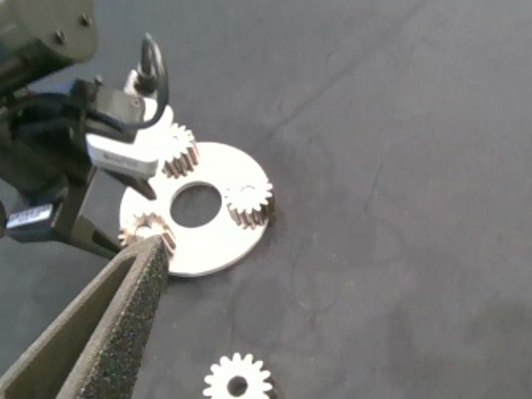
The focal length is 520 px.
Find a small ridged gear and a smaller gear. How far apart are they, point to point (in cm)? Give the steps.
Small ridged gear: pixel (241, 385), depth ≈ 40.6 cm
Smaller gear: pixel (249, 200), depth ≈ 43.9 cm
Difference across the image ≈ 15.1 cm
Depth difference = 43.9 - 40.6 = 3.3 cm
Total distance = √(difference across the image² + depth difference²) = √(15.1² + 3.3²) = 15.5 cm
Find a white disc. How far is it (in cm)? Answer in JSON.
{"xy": [217, 243], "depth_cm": 45.4}
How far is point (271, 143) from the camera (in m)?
0.51
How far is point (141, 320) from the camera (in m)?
0.11
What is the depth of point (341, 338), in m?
0.42
